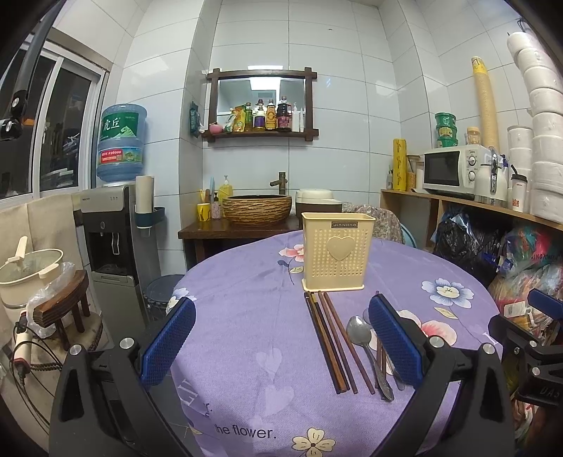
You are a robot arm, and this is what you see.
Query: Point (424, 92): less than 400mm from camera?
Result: No
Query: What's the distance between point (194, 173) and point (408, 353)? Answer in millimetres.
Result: It's about 1337mm.
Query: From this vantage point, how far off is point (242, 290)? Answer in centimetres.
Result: Roughly 42.5cm.
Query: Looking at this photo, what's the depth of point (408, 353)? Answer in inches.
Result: About 2.5in from the camera.
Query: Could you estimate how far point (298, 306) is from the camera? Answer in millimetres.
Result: Its depth is about 371mm.
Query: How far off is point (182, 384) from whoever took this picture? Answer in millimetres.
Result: About 197mm.
